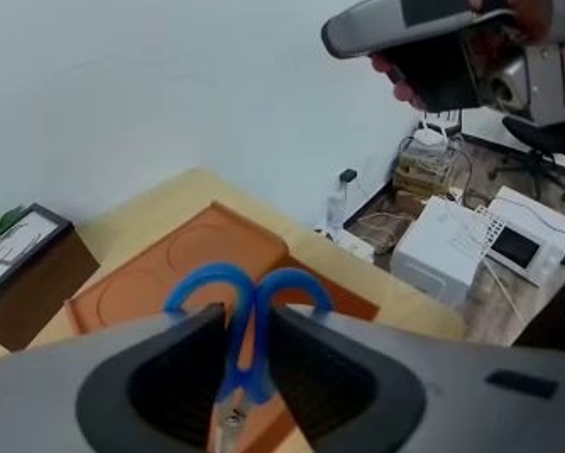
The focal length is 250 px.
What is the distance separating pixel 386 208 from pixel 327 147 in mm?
776

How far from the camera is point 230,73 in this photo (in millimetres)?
565

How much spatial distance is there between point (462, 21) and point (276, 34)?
26.60 inches

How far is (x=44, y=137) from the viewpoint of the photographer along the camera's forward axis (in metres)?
0.345

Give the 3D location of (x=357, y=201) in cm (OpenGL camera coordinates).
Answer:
(43.1, 13.3, -144.7)

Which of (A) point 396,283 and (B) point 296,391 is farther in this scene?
(A) point 396,283

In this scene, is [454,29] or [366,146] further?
[366,146]

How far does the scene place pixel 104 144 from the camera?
43.6cm

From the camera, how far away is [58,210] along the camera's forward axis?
16.75 inches

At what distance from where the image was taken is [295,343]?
0.092 metres

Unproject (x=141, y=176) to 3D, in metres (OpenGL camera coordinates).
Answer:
(-0.330, 0.110, -0.532)

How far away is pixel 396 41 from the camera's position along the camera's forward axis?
0.366ft

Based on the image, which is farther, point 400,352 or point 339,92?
point 339,92

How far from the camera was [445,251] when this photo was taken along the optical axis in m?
1.013

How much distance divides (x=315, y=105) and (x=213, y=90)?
16.58 inches

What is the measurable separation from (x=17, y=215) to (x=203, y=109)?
47.9 centimetres

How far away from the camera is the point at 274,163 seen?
2.725 ft

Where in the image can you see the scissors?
(244, 320)
